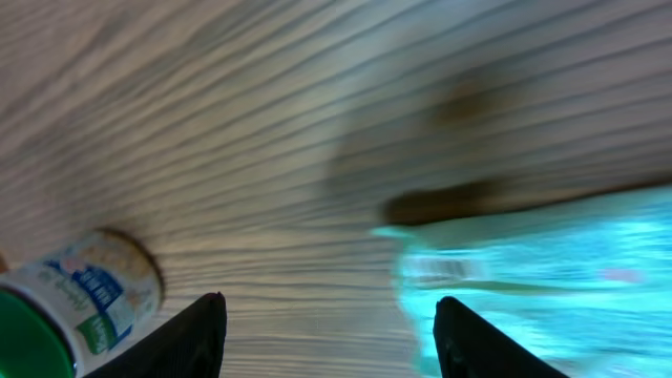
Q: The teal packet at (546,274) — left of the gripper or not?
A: No
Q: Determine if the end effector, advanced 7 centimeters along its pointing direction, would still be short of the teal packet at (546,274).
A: No
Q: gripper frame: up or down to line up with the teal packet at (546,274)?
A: Down
